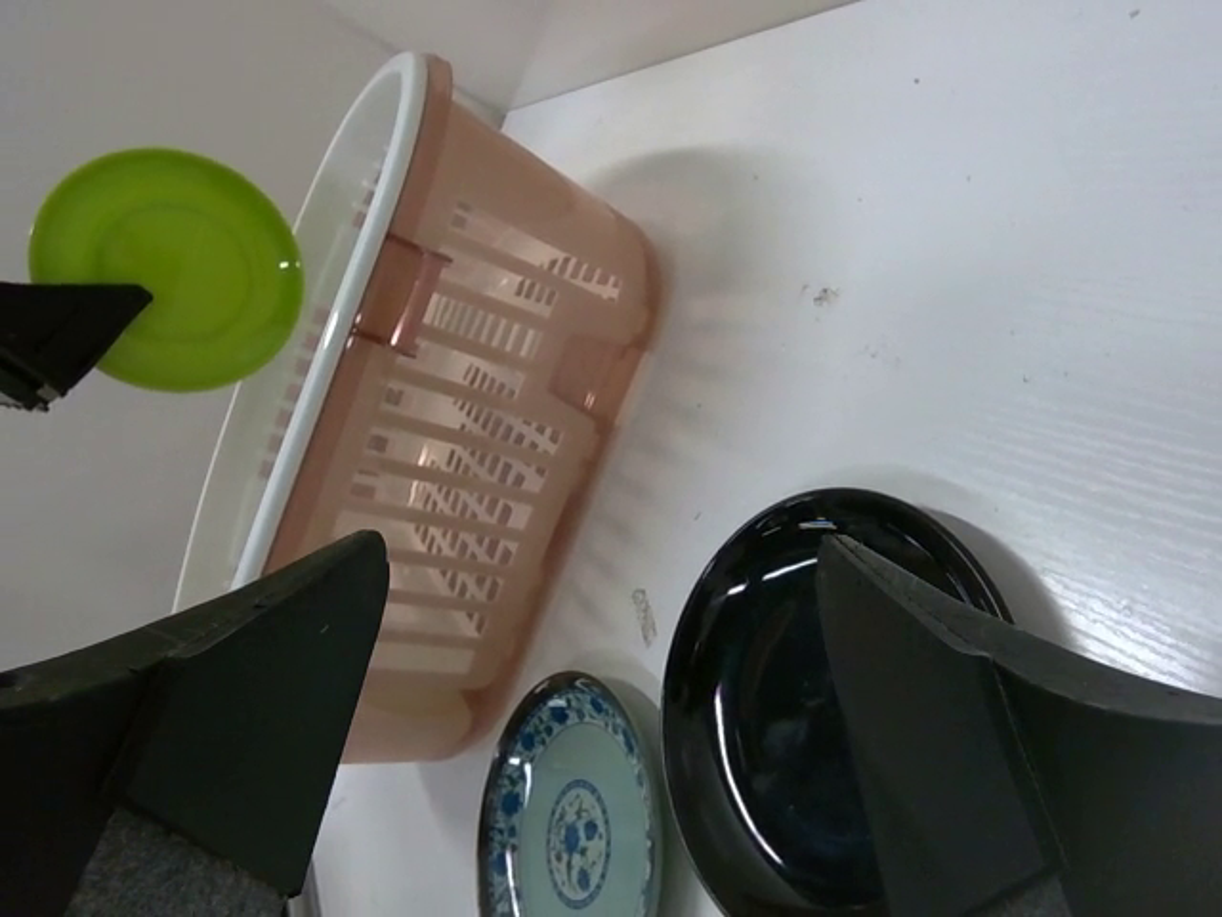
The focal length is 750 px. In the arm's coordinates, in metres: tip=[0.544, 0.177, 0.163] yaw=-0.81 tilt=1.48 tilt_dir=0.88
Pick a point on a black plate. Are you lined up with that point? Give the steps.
Black plate: pixel (760, 782)
Where the gripper would land if lowered vertically: (978, 669)
Gap right in the image ≈ -0.087 m
Gap up in the image ≈ -0.022 m
Image right, in the arm's axes = (cos(yaw), sin(yaw)) = (cos(-0.81), sin(-0.81)) = (0.689, -0.724)
Image up, in the arm's axes = (-sin(yaw), cos(yaw)) = (0.724, 0.689)
Move = gap right × image right + gap up × image up = -0.087 × (0.689, -0.724) + (-0.022) × (0.724, 0.689) = (-0.076, 0.048) m
Goal = tip + move = (0.544, 0.177) + (-0.076, 0.048) = (0.468, 0.225) m
Distance to move = √((-0.076)² + 0.048²) = 0.090 m
Lined up (within 0.02 m)? 0.090 ≥ 0.02, so no
